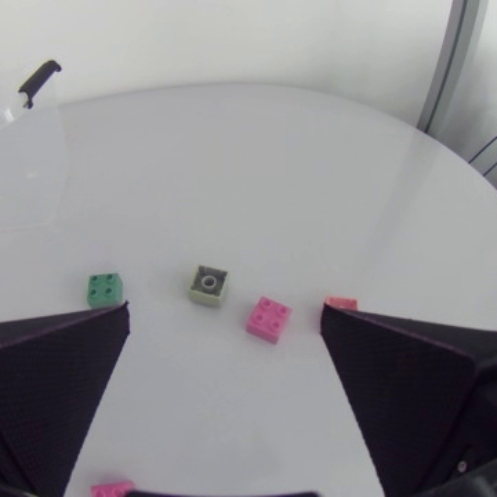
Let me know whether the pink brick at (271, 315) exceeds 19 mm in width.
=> Yes
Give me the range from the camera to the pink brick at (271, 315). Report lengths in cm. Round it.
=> 27
